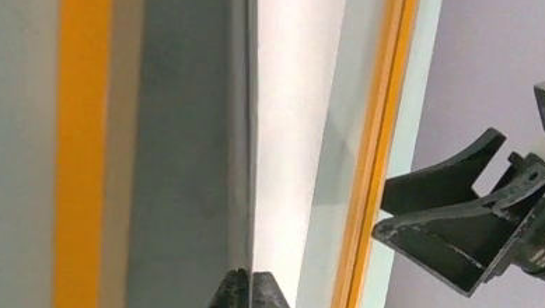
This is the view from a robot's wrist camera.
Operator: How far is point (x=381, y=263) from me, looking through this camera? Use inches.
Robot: Somewhere near 24.4 in.
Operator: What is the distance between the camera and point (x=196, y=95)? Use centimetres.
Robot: Approximately 22.4 cm.
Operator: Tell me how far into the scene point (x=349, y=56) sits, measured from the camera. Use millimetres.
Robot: Around 403 mm.
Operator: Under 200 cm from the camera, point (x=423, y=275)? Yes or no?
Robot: Yes
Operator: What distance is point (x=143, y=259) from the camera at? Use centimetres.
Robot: That's 21.1 cm.
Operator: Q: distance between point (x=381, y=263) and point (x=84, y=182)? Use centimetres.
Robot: Roughly 47.1 cm in a straight line.
